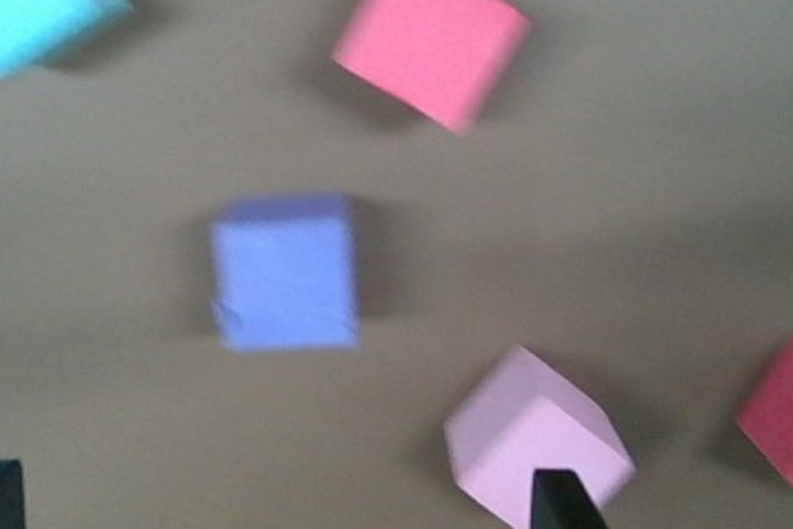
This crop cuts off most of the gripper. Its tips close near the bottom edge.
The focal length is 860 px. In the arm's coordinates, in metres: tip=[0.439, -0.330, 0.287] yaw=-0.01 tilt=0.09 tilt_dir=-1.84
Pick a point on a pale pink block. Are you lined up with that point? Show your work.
Pale pink block: pixel (527, 421)
Spot straight below the gripper: (323, 230)
Offset right in the image ≈ 0.096 m
Offset up in the image ≈ -0.094 m
Image right, in the arm's axes = (cos(yaw), sin(yaw)) = (cos(-0.01), sin(-0.01)) = (1.000, -0.010)
Image up, in the arm's axes = (-sin(yaw), cos(yaw)) = (0.010, 1.000)
Move = offset right × image right + offset up × image up = 0.096 × (1.000, -0.010) + (-0.094) × (0.010, 1.000) = (0.095, -0.095) m
Target = tip + move = (0.439, -0.330) + (0.095, -0.095) = (0.534, -0.425) m
Length of the move = √(0.095² + (-0.095)²) = 0.134 m
Lined up (within 0.02 m)? 0.134 ≥ 0.02, so no
